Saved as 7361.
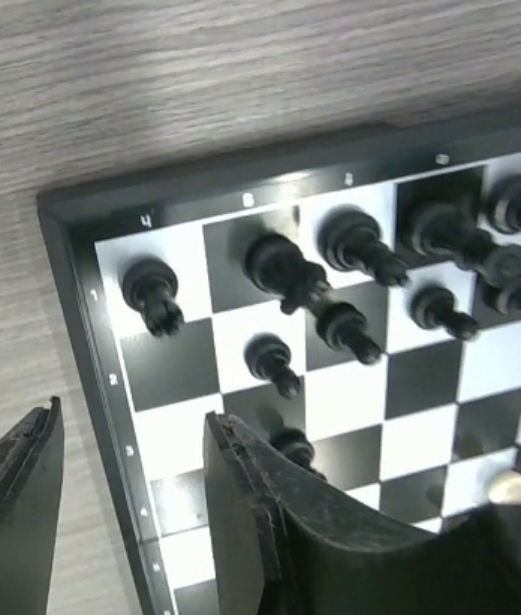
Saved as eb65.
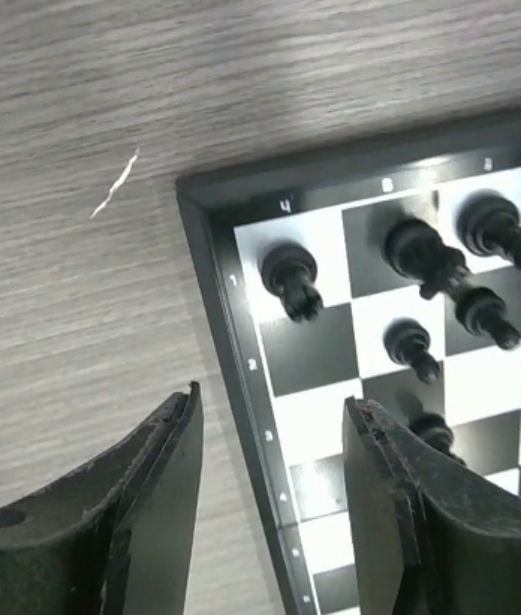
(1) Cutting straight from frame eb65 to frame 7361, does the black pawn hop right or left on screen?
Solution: left
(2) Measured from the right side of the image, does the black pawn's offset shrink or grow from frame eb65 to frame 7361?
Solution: grow
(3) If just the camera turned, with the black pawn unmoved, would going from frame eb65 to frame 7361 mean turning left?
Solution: no
